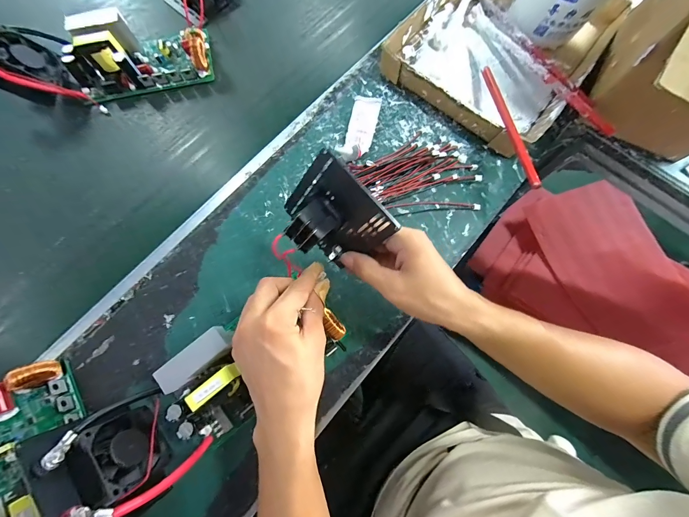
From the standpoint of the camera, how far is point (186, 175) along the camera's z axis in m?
0.412

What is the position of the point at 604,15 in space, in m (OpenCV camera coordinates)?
(0.404, -0.377, 0.461)

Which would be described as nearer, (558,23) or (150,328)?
(150,328)

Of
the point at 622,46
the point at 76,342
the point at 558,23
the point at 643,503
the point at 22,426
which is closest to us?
the point at 643,503

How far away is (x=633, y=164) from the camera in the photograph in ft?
1.314

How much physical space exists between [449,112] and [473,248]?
52.4cm

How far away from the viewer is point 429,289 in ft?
0.813

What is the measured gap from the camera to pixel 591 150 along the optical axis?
428mm

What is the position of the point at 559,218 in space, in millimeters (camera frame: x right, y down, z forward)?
(594, -110, 819)

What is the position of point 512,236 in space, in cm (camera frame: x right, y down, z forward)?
(48.5, -6.4, 85.8)

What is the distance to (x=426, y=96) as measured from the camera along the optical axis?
40.7 cm

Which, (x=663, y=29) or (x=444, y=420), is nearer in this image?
(x=663, y=29)

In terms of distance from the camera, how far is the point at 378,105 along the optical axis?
0.405 m

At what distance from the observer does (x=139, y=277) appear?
358 mm

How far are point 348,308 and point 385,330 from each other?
49 mm

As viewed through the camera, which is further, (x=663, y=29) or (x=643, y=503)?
(x=663, y=29)

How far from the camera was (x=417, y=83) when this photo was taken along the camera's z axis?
399 mm

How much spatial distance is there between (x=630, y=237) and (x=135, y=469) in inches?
42.95

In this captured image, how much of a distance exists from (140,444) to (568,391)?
395mm

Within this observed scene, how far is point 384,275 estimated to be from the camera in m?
0.258

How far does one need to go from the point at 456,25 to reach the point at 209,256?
19.08 inches

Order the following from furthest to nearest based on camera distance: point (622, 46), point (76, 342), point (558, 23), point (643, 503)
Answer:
point (558, 23), point (622, 46), point (76, 342), point (643, 503)

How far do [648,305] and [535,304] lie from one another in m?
0.276
